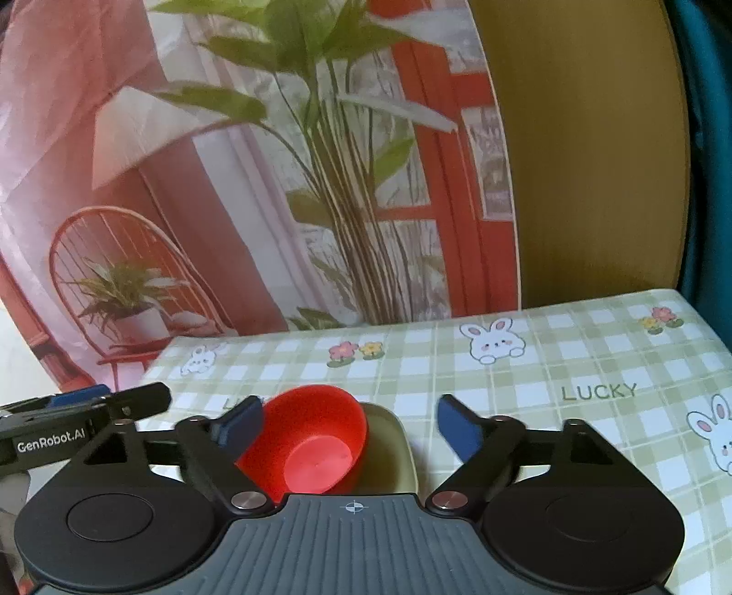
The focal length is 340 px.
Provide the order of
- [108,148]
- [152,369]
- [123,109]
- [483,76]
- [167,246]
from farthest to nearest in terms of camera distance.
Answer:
[152,369] > [167,246] > [108,148] > [123,109] > [483,76]

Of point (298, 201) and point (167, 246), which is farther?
point (167, 246)

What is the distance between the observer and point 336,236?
1.553 feet

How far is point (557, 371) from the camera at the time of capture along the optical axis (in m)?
0.33

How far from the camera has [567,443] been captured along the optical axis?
0.07 meters

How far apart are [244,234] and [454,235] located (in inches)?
11.99

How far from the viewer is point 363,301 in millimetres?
543

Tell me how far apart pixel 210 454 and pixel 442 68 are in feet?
1.39

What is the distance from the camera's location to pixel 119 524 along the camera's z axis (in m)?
0.04

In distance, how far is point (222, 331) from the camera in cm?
64.5

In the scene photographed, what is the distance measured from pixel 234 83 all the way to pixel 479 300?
0.46m

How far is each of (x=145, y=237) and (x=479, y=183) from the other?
52.5 cm

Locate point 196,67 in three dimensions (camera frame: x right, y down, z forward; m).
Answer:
(-0.199, -0.329, 0.323)

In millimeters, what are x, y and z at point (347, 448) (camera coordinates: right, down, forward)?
(-2, 120, 306)

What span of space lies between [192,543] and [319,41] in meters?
0.45

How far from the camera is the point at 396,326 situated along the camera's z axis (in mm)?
498

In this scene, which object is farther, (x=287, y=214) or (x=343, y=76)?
(x=287, y=214)

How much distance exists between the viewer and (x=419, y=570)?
0.131 feet

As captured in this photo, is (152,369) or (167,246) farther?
(152,369)

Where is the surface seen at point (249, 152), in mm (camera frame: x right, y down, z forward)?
(-132, -223, 402)

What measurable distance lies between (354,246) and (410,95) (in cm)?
22.4

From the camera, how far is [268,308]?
0.59 meters

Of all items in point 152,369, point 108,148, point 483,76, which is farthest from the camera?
point 152,369
